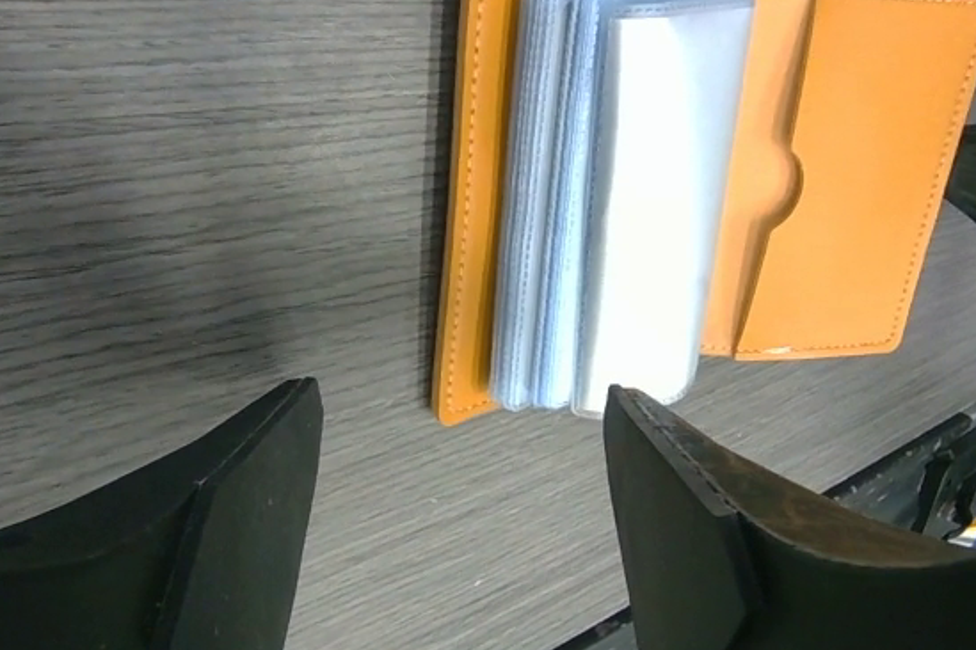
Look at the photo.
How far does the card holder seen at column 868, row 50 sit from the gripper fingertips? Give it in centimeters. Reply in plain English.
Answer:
Close to 13.9 cm.
